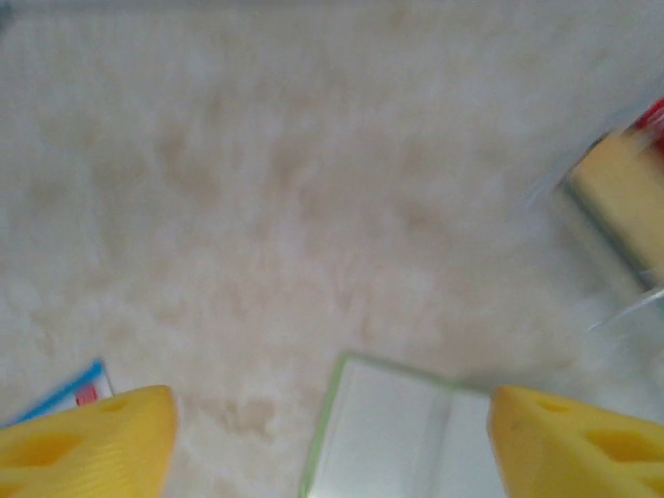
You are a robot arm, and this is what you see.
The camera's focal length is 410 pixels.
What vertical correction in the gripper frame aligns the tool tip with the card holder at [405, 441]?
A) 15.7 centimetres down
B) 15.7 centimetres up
A)
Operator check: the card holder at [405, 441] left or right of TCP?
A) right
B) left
A)
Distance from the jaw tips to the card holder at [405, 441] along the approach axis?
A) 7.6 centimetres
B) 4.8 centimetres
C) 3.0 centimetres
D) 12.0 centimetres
D)
